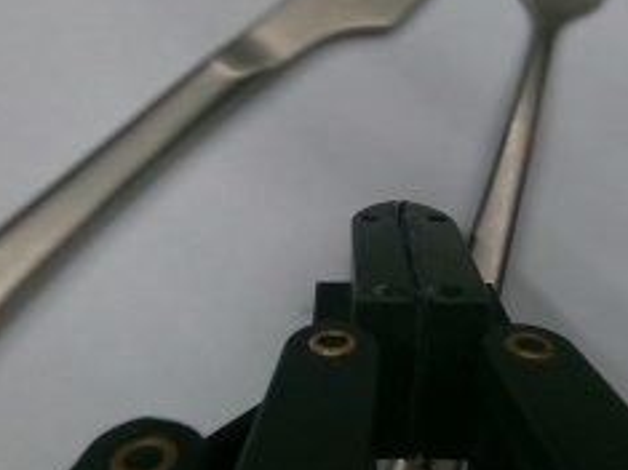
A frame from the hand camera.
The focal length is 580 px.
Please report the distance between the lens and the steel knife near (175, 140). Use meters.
0.118
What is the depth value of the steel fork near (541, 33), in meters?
0.119
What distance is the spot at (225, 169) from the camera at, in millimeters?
117
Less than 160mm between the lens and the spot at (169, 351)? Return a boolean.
true
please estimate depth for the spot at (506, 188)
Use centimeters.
11.2
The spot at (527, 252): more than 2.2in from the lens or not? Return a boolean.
true
